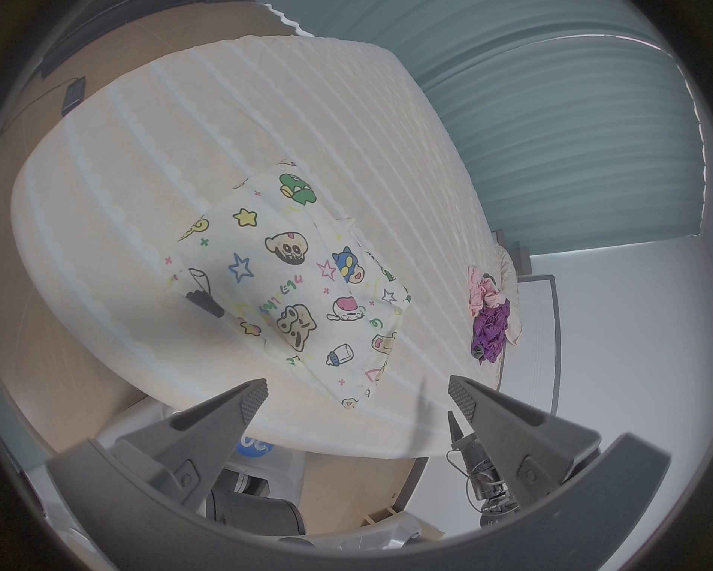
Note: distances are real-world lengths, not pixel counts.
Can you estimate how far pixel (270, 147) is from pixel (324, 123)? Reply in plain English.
Estimated: 0.139m.
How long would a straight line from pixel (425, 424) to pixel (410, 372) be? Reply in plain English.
~0.195m
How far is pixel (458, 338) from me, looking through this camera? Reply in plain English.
Close to 0.601m.
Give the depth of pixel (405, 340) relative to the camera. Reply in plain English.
Approximately 0.393m.
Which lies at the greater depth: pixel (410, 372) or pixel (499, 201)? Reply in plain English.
Pixel (499, 201), by depth.
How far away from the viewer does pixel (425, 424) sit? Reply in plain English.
Roughly 0.435m from the viewpoint.
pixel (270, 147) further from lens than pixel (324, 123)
No.
